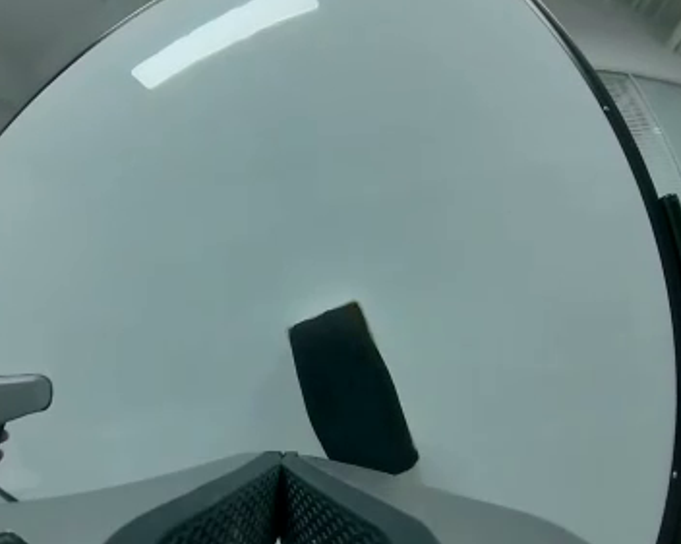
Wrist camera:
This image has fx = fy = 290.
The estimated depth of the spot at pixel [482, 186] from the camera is 21.9 cm.
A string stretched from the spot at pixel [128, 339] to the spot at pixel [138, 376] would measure 3.9 cm.
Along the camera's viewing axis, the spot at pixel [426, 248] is 21.5 cm out.
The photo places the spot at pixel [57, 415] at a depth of 22.9 cm.
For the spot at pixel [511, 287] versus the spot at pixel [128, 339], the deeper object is the spot at pixel [128, 339].
